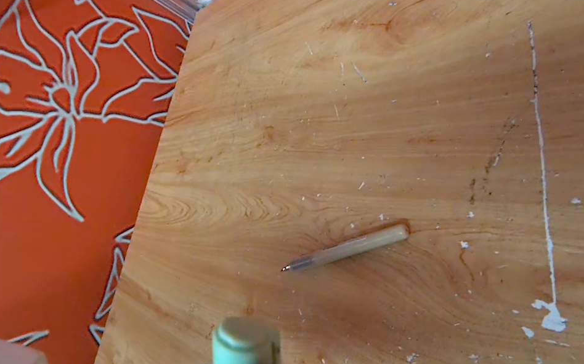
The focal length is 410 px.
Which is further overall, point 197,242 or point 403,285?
point 197,242

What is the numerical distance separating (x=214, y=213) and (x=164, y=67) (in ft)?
1.18

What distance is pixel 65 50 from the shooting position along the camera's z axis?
61.2 centimetres

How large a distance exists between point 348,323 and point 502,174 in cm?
14.5

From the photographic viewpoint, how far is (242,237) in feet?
1.46

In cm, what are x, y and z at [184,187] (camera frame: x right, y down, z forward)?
(-15.2, 0.7, 56.3)

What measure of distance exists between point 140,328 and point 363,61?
417 millimetres

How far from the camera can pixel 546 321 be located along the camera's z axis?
9.43 inches

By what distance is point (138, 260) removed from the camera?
0.60 metres

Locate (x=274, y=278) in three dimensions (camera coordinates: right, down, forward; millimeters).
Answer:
(-19, 83, 391)

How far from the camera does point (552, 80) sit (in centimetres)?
27.0

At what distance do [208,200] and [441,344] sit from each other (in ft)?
1.05

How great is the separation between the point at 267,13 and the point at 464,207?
367 millimetres

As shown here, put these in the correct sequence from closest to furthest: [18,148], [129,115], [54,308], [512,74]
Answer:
[512,74] < [18,148] < [54,308] < [129,115]

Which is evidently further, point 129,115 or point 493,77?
point 129,115

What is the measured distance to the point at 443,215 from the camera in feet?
0.97

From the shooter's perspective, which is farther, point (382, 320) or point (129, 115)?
point (129, 115)

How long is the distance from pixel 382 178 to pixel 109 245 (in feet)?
1.66

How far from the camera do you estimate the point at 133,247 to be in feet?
2.04

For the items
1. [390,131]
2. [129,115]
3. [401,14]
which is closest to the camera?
[390,131]

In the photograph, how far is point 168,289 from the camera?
1.692 ft

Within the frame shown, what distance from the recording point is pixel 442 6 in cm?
34.4

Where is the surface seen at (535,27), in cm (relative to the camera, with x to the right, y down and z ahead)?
(15.8, -9.6, 28.7)
